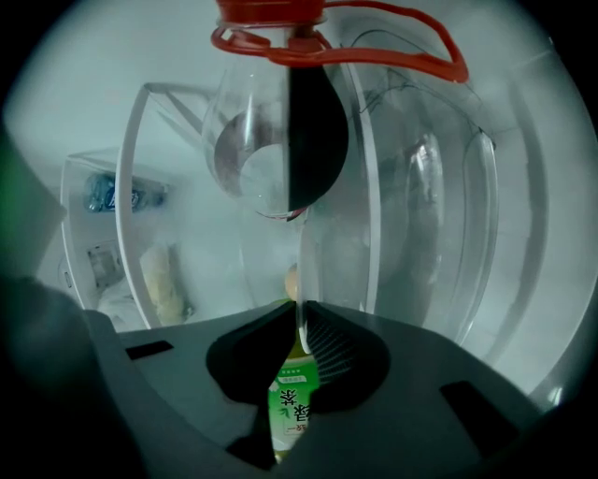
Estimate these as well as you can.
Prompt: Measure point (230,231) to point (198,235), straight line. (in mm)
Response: about 93 mm

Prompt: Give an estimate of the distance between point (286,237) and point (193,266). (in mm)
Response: about 278 mm

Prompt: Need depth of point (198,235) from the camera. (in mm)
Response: about 332 mm

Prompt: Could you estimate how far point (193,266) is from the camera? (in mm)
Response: about 340 mm

